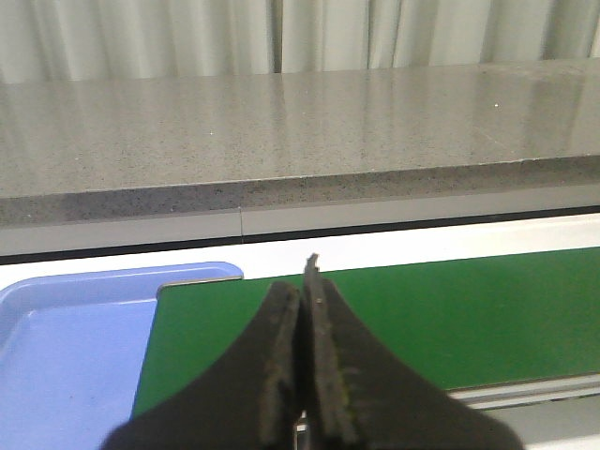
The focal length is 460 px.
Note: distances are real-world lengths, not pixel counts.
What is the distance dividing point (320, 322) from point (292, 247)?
20.64 inches

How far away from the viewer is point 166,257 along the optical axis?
1.948 feet

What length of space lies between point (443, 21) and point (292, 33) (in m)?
0.397

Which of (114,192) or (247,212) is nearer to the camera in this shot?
(114,192)

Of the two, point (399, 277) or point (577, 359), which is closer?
point (577, 359)

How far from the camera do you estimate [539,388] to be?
1.080 ft

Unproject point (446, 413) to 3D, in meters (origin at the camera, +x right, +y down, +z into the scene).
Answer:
(0.019, 0.028, 0.062)

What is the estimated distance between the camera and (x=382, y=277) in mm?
433

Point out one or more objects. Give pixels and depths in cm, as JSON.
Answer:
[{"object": "grey speckled counter", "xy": [300, 131], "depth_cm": 75.3}, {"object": "light-blue tray", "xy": [66, 348], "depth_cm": 45.2}]

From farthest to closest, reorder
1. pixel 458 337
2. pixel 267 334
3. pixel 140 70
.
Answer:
pixel 140 70 → pixel 458 337 → pixel 267 334

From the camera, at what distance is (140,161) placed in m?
0.636

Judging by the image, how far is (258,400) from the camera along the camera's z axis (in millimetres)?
65

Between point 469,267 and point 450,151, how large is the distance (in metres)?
0.264

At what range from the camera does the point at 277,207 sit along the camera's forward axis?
60.5 cm

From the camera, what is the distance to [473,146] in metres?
0.676

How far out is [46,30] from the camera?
105.8 centimetres

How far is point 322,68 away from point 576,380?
98.5cm

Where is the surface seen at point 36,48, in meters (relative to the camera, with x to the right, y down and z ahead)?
(-0.613, -0.361, 1.073)
